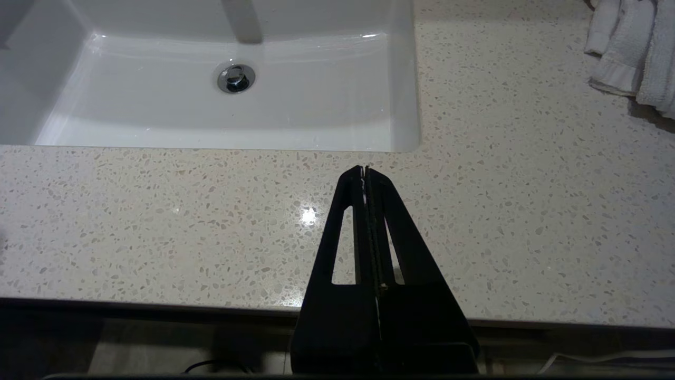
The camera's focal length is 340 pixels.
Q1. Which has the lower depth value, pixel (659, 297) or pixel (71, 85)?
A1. Pixel (659, 297).

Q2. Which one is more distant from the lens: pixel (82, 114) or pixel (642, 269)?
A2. Pixel (82, 114).

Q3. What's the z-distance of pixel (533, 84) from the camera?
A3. ~27.4 cm.

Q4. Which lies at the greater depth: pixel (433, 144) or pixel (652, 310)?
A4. Pixel (433, 144).

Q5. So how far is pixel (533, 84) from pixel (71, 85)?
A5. ~56.5 cm.

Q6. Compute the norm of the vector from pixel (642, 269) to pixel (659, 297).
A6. ~1.6 cm.

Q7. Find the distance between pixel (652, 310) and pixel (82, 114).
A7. ~60.7 cm.

